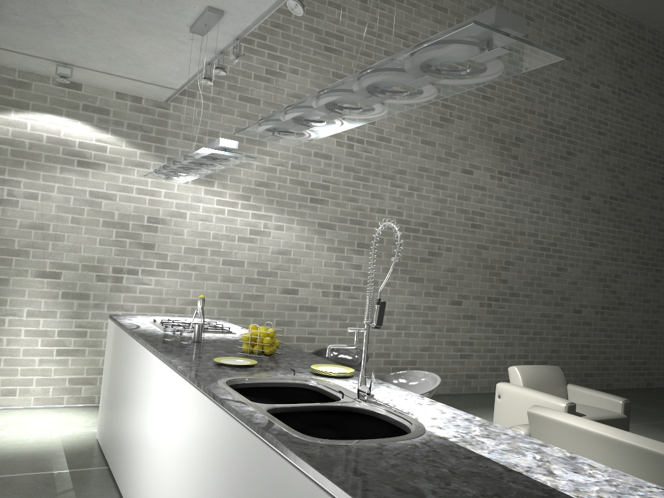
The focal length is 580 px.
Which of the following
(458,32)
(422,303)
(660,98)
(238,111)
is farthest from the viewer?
(660,98)

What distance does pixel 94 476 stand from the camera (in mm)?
3764

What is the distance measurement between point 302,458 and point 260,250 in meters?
4.76

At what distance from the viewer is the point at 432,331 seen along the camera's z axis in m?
7.41

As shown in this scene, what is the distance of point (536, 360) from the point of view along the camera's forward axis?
836 cm

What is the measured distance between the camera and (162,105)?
5.69 m

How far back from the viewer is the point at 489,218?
7.87 meters

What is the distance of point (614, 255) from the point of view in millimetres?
9200

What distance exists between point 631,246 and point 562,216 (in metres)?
1.73

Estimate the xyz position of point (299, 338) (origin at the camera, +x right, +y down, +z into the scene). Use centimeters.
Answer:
(-37, 100, 647)

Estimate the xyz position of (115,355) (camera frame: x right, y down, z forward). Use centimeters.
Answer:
(-155, 76, 411)

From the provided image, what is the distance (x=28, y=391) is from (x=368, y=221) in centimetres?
396

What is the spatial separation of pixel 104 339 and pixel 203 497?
12.0 ft

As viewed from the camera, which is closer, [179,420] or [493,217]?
[179,420]

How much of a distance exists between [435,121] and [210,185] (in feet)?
10.2

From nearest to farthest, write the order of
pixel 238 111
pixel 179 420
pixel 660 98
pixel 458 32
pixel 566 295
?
pixel 458 32 → pixel 179 420 → pixel 238 111 → pixel 566 295 → pixel 660 98

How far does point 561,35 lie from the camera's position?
8.51m

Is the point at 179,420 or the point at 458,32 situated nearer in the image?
the point at 458,32

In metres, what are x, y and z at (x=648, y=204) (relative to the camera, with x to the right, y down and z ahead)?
(5.30, -0.74, 9.63)

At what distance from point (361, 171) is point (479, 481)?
5554 mm

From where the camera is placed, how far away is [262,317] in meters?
6.26

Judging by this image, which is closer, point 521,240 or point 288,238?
point 288,238

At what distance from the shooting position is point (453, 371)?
7590 millimetres
